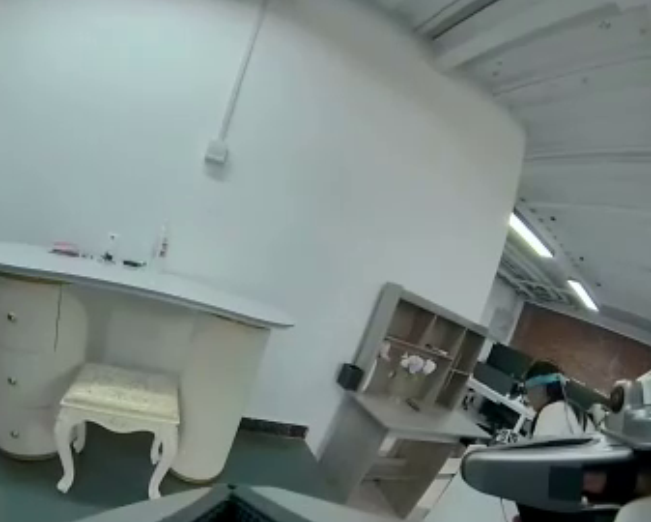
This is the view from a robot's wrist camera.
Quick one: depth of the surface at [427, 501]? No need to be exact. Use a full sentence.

The surface at [427, 501] appears at a camera distance of 1.5 m.

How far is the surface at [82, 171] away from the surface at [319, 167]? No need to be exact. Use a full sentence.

The surface at [82, 171] and the surface at [319, 167] sit about 1.0 m from each other.

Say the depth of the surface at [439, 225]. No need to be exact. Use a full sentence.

The z-distance from the camera to the surface at [439, 225] is 1.8 m.

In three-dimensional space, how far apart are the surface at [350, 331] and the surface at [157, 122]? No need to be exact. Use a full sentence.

In the real scene, the surface at [350, 331] and the surface at [157, 122] are separated by 1.3 m, point to point.

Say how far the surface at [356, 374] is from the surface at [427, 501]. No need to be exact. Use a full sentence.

Taking depth into account, the surface at [356, 374] and the surface at [427, 501] are 1.0 m apart.

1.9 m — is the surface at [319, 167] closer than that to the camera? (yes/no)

yes

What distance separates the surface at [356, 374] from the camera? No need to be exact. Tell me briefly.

The depth of the surface at [356, 374] is 1.5 m.

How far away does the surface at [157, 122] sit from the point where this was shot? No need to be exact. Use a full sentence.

The distance from the camera to the surface at [157, 122] is 1.1 m.

